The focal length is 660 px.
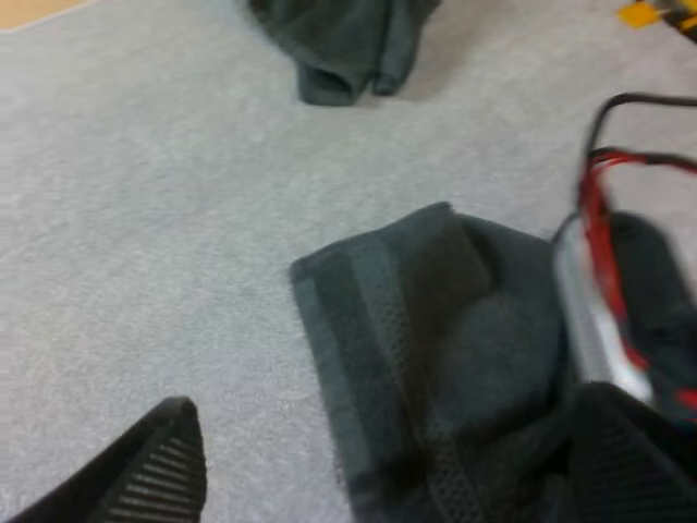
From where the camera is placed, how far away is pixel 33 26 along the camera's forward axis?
0.54 meters

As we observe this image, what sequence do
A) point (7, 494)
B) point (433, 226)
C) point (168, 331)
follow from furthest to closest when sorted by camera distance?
1. point (433, 226)
2. point (168, 331)
3. point (7, 494)

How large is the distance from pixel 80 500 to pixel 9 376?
0.37 m

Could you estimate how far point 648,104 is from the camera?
57.7 centimetres

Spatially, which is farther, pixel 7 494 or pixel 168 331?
pixel 168 331

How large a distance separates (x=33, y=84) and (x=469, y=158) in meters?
0.34

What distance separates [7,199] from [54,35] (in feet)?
0.54

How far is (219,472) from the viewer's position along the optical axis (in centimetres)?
38.1

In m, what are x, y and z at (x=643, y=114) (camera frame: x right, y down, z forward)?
(0.238, -0.135, 0.569)

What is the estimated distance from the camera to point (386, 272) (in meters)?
0.46

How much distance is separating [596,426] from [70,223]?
1.422 ft

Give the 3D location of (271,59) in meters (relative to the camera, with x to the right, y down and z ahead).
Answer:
(-0.077, -0.179, 0.556)

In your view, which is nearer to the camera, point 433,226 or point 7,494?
point 7,494

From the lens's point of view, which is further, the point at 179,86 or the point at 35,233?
the point at 179,86

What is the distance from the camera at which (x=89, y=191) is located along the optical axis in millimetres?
470

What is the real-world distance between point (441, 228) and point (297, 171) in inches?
4.58

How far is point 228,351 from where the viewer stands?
420mm

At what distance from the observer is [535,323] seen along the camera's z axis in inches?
17.69

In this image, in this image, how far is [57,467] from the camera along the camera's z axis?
0.37 metres

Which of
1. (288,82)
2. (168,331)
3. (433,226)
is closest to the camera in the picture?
(168,331)

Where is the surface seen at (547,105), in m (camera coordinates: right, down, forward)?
(0.155, -0.142, 0.563)

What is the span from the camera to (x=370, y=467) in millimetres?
391

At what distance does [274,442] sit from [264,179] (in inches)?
7.78
